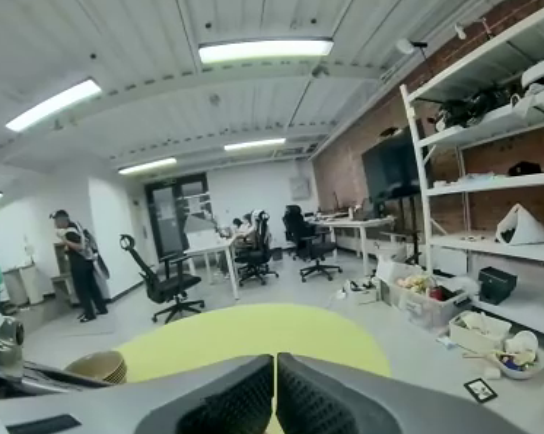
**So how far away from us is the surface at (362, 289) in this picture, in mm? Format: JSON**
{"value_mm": 2185}

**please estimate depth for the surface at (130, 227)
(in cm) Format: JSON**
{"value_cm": 504.8}

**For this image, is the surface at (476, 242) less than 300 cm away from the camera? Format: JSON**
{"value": true}

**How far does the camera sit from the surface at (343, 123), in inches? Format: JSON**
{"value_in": 176.9}

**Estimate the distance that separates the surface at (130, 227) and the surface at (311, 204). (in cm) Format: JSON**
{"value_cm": 471.8}

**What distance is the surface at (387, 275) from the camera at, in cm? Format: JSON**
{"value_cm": 187.7}

